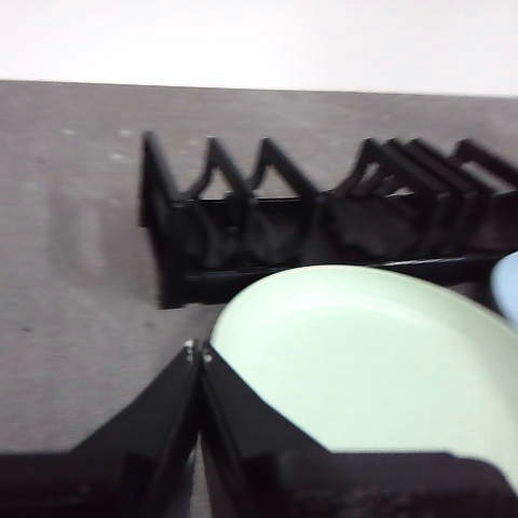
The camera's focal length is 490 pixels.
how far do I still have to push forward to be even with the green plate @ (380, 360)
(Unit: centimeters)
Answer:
14.8
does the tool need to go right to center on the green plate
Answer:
yep
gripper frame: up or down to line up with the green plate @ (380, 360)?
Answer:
down
